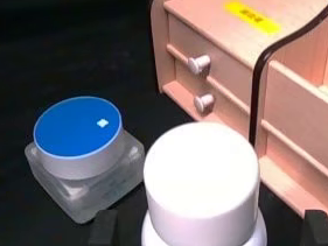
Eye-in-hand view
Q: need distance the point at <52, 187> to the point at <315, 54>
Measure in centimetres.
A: about 18.9 cm
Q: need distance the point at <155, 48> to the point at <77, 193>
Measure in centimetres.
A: about 13.2 cm
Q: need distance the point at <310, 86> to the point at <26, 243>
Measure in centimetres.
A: about 19.6 cm
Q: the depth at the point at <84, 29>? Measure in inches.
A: about 18.5 in
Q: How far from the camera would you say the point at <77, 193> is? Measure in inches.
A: about 11.1 in
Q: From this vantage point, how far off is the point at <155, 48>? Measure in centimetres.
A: about 35.6 cm
